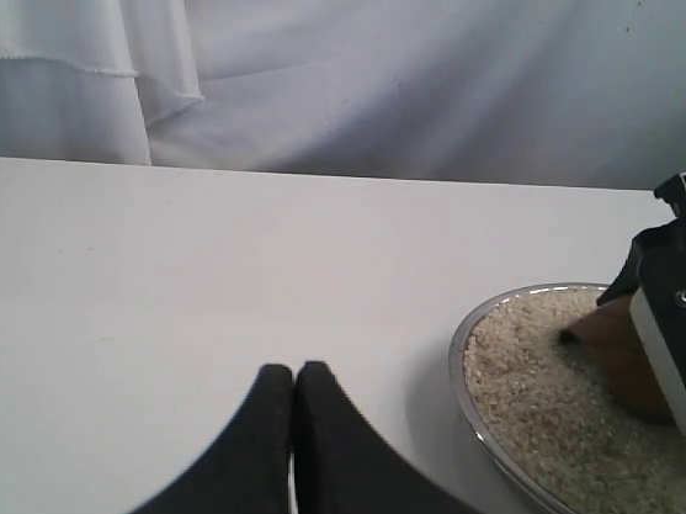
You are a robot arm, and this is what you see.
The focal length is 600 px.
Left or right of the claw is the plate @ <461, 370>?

Right.

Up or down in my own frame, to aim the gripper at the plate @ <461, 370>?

Down.

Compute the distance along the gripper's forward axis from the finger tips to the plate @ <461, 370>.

20.6 cm.

